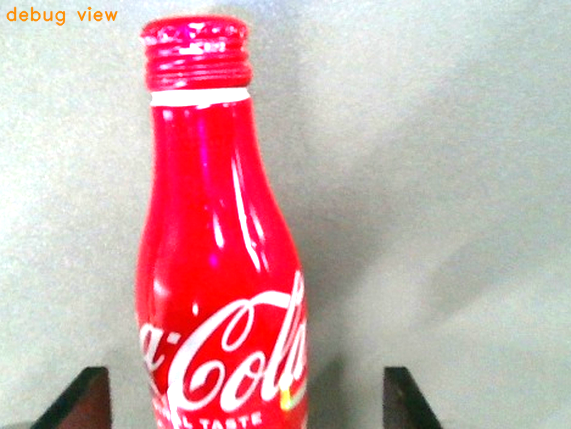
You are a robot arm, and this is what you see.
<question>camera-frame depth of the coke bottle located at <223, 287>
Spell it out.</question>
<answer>twelve centimetres</answer>
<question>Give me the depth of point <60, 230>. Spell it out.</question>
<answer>sixteen centimetres</answer>
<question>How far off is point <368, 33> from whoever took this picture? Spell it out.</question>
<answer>fifteen centimetres</answer>
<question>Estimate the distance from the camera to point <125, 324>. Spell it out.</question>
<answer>seventeen centimetres</answer>
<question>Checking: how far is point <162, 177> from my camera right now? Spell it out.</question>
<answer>twelve centimetres</answer>
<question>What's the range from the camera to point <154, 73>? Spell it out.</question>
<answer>twelve centimetres</answer>
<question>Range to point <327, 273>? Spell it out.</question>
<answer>seventeen centimetres</answer>
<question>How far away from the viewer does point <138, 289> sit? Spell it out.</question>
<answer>thirteen centimetres</answer>
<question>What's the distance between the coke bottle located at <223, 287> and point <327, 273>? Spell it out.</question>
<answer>six centimetres</answer>
